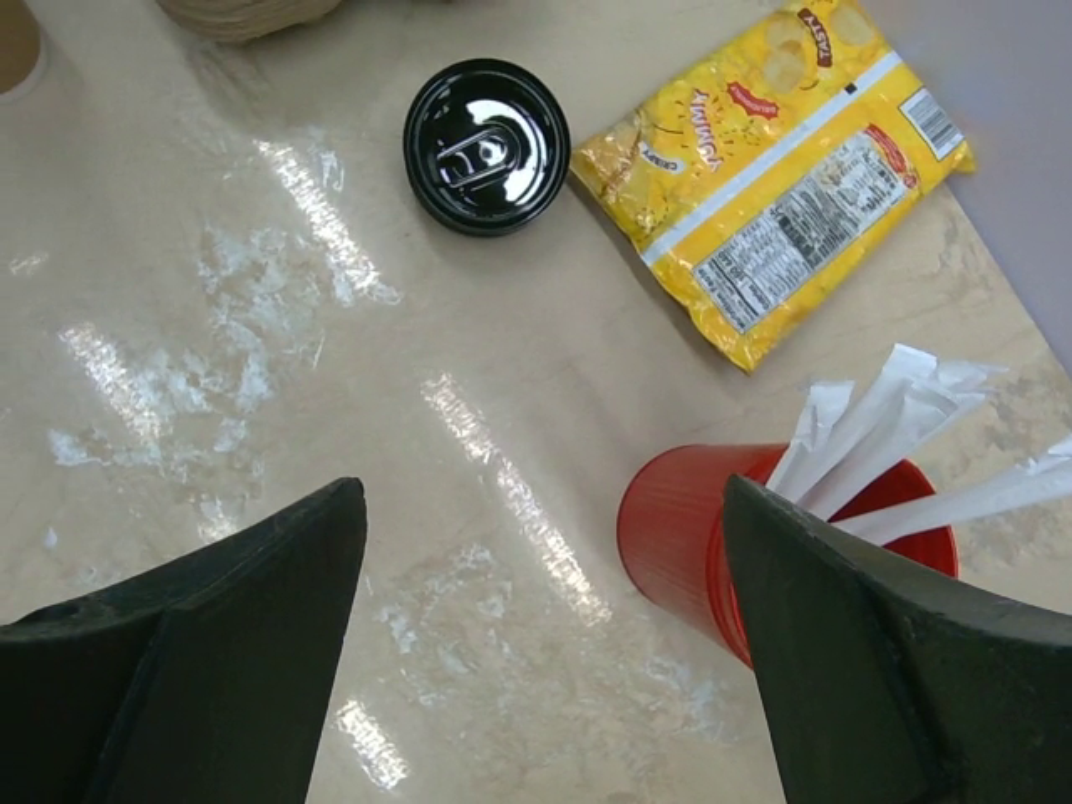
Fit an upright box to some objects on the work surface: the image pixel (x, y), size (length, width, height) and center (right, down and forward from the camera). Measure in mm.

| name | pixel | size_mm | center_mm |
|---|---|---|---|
| black can | [486, 144] | [88, 88, 54] | [-30, -137, 379] |

